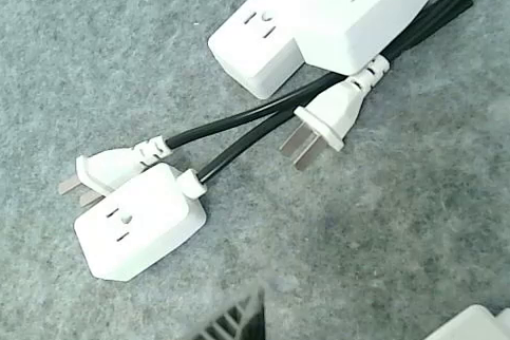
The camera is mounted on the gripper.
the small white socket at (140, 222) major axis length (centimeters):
6
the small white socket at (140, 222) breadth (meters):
0.03
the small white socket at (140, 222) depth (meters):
0.19
